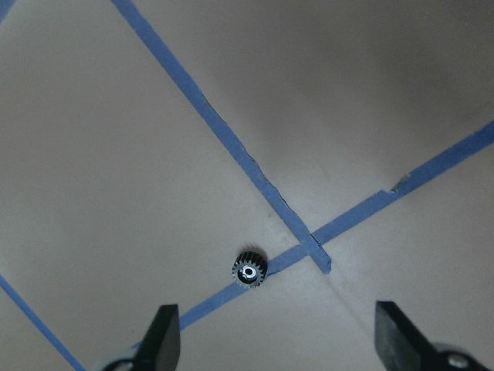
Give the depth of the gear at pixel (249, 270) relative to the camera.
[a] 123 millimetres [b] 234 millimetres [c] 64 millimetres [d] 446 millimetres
b
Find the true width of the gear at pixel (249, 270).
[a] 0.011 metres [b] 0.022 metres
b
